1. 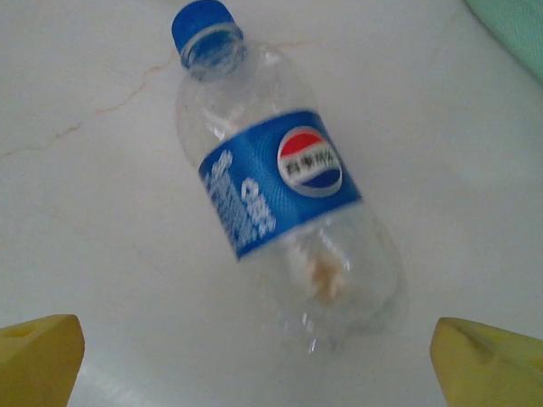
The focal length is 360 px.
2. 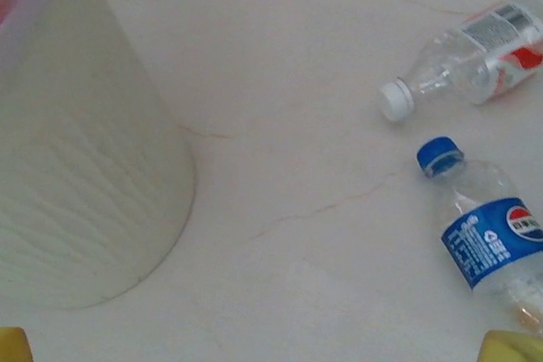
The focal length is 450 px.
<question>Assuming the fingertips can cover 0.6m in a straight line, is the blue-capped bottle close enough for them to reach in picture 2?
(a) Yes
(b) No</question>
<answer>a</answer>
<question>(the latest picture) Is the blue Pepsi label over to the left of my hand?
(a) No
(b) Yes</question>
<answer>a</answer>
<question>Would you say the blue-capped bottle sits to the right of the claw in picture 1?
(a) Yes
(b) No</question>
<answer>a</answer>
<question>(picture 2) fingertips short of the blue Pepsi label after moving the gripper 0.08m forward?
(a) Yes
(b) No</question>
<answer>a</answer>
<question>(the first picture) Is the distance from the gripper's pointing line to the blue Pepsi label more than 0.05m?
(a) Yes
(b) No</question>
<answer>b</answer>
